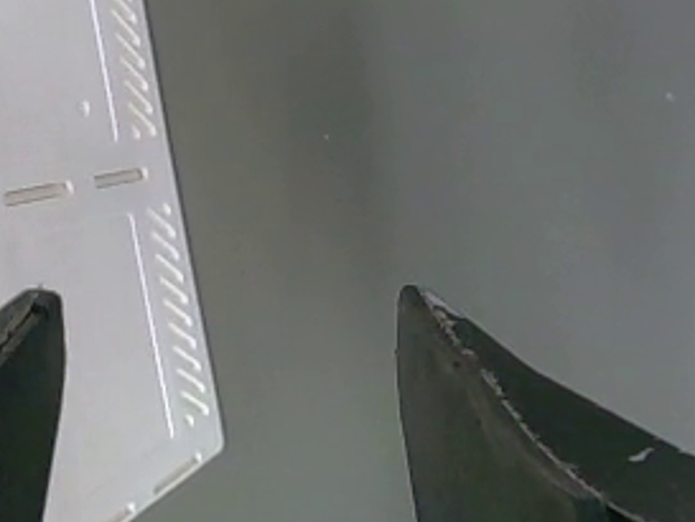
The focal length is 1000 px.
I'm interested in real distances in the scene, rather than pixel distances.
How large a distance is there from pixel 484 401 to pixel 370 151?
0.541ft

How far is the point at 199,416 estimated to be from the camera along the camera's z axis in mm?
282

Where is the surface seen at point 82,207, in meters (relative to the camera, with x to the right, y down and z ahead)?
(-0.065, -0.013, 0.239)

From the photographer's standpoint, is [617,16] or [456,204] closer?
[617,16]

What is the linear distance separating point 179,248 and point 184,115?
0.038 m

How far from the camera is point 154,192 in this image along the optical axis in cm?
27.2

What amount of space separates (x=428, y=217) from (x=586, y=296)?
0.140 feet

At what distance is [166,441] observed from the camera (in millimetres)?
265

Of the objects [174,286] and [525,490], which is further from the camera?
[174,286]

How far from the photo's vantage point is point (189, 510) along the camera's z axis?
30.0cm

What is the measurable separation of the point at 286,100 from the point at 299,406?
0.085 metres

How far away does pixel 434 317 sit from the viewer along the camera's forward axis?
0.131m

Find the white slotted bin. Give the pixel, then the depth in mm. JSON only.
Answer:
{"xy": [42, 31], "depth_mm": 230}

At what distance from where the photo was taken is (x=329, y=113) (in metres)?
0.264

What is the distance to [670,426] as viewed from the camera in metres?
0.250

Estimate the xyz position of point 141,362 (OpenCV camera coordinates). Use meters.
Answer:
(-0.054, 0.026, 0.256)

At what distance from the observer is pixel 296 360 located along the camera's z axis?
0.918 ft

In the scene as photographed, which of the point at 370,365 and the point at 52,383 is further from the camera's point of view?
the point at 370,365
